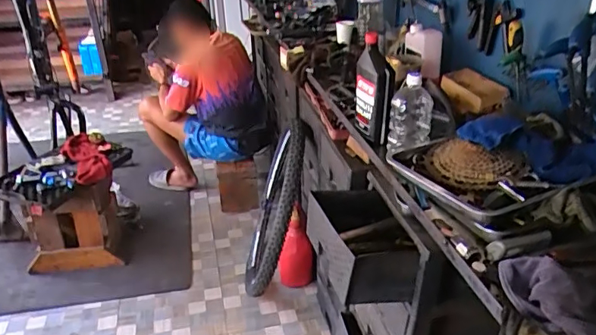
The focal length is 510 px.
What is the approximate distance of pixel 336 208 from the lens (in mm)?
1329

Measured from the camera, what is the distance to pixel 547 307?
698 millimetres

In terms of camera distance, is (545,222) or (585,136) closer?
(545,222)

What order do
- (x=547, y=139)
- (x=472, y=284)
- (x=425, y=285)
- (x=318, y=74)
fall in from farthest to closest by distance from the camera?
(x=318, y=74)
(x=425, y=285)
(x=547, y=139)
(x=472, y=284)

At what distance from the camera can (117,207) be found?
2.302 m

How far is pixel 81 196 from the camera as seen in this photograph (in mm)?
1959

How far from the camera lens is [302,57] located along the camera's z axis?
174.8 cm

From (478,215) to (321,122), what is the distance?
2.764 feet

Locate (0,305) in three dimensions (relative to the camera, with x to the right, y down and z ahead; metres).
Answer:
(-1.165, 0.539, 2.006)

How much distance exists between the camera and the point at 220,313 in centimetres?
190.9

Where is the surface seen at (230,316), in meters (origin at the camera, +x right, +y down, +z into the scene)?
(-0.247, 0.549, 1.887)

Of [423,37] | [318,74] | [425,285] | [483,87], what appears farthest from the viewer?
[318,74]

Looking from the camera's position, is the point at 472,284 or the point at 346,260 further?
the point at 346,260

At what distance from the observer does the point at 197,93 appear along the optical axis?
233.9cm

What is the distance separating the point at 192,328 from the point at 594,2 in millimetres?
1567

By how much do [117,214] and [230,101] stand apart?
725 mm

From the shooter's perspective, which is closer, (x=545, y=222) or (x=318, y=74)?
(x=545, y=222)

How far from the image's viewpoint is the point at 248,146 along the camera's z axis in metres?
2.412

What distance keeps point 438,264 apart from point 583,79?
0.459 m

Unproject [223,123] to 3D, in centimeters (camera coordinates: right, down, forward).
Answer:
(-34.0, -20.2, 233.7)

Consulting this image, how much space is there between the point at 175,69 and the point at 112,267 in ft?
3.048

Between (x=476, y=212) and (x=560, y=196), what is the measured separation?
0.479 feet

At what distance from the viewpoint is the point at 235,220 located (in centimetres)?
241.0
